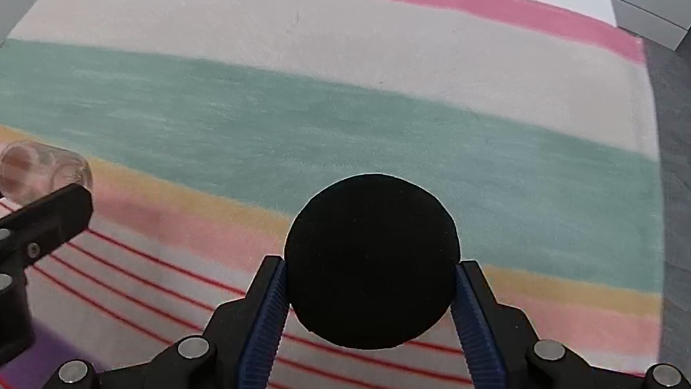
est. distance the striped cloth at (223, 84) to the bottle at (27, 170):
13.7 cm
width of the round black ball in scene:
5.0 cm
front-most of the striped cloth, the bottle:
the bottle
